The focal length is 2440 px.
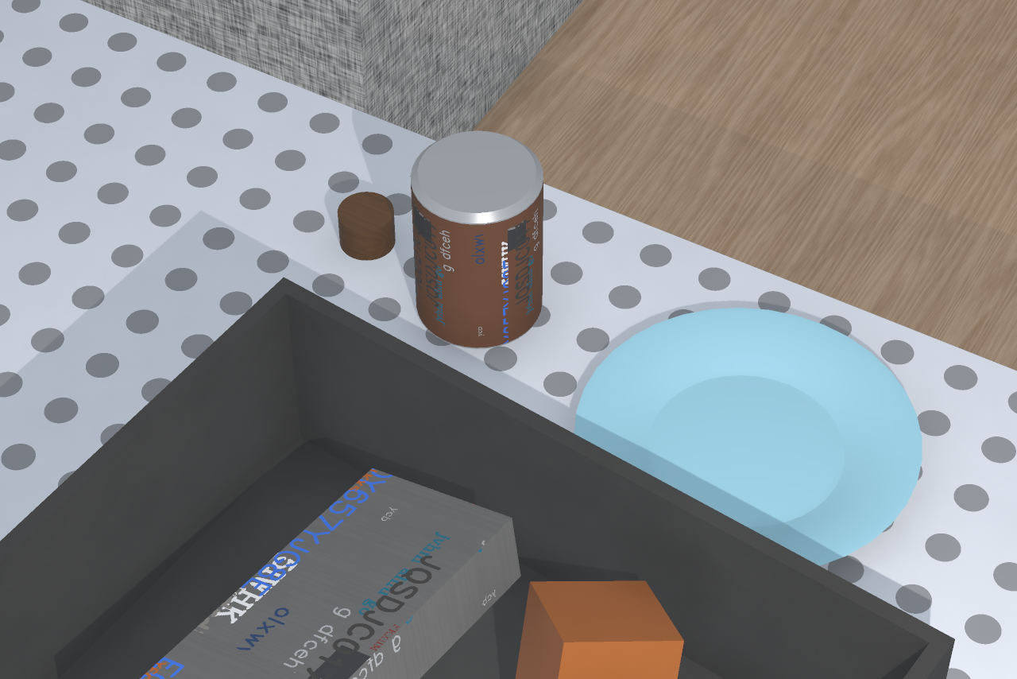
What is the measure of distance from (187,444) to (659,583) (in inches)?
9.96

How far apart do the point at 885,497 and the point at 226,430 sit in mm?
356

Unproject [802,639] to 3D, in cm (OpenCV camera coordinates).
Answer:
(14.3, 14.6, 118.7)

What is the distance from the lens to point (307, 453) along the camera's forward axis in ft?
4.446

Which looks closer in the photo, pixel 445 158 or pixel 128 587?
pixel 128 587

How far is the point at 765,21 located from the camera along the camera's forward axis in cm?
254.2

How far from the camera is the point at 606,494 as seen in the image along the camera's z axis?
1.212 m

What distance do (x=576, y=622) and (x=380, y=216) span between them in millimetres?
371

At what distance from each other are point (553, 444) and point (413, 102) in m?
1.104

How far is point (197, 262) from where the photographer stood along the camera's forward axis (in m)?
1.459

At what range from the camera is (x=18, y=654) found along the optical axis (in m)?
1.211

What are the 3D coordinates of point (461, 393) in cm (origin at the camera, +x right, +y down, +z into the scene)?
(-2.4, 2.8, 123.5)

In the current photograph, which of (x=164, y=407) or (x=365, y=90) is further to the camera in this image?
(x=365, y=90)

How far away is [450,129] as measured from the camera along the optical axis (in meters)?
2.375

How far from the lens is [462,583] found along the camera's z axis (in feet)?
3.833

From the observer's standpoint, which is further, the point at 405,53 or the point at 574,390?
the point at 405,53

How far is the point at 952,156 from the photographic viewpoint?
94.64 inches
